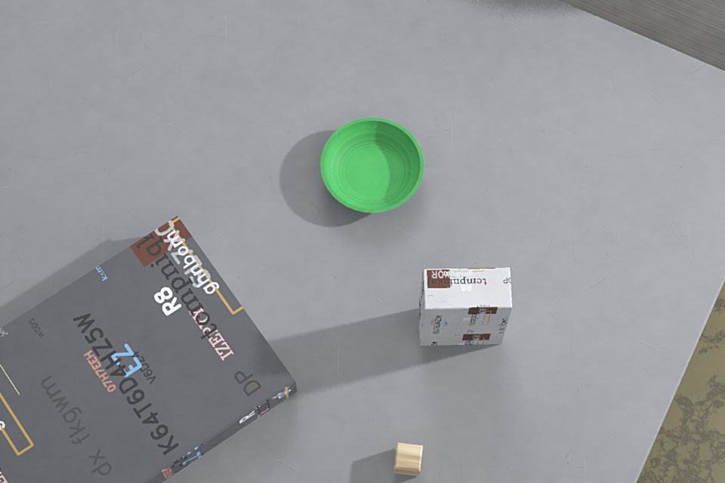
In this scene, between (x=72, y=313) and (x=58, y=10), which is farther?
(x=58, y=10)

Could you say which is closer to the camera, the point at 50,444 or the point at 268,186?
the point at 50,444

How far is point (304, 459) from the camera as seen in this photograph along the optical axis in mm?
1276

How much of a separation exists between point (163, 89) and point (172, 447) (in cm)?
32.1

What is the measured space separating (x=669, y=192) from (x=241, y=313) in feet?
1.220

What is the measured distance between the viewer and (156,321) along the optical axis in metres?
1.284

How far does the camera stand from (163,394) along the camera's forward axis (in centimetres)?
126.3

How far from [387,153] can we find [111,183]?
0.232 m

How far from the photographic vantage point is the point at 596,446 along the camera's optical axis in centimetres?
128.0

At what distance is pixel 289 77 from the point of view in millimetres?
1391

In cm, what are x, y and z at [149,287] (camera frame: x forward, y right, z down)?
(129.4, -17.0, 3.6)

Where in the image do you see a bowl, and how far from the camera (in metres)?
[371,164], 1.359 metres

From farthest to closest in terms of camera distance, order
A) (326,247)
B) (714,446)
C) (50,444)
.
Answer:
(714,446) > (326,247) > (50,444)

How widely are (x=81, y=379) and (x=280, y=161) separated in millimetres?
251

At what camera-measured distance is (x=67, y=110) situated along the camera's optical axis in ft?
4.525

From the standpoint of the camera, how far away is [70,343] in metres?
1.277

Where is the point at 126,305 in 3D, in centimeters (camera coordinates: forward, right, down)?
(128.8, -18.7, 5.1)

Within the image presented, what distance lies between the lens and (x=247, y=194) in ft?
4.440
